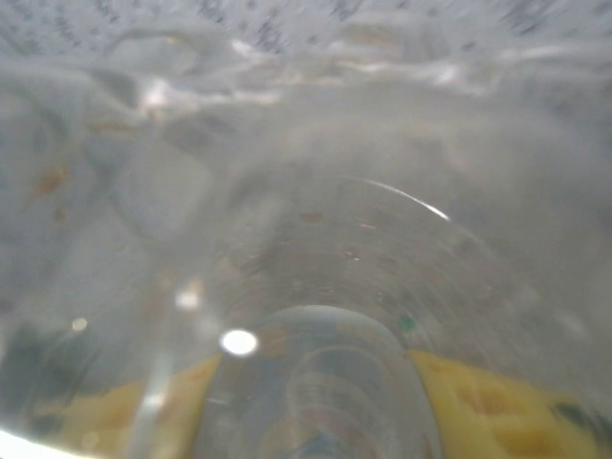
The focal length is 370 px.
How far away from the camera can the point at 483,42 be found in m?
0.401

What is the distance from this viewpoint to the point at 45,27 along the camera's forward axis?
0.604m

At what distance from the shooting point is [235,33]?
501mm

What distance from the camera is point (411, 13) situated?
1.335 ft

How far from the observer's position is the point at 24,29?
2.049 feet

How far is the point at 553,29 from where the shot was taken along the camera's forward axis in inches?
14.55

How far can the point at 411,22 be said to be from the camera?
41.3 cm

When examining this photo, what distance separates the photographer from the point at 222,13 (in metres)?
0.488

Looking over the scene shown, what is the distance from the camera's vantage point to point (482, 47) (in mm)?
405
